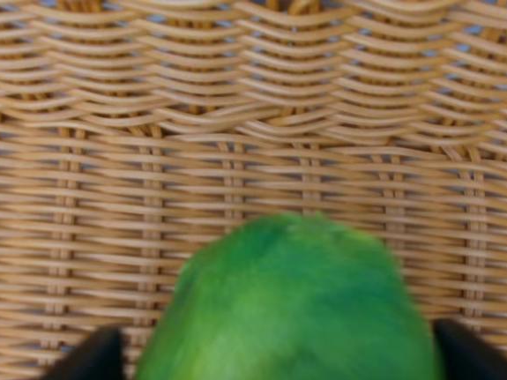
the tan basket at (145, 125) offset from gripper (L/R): left: 4.2 cm
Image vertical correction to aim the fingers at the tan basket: up
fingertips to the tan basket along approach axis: 7.8 cm
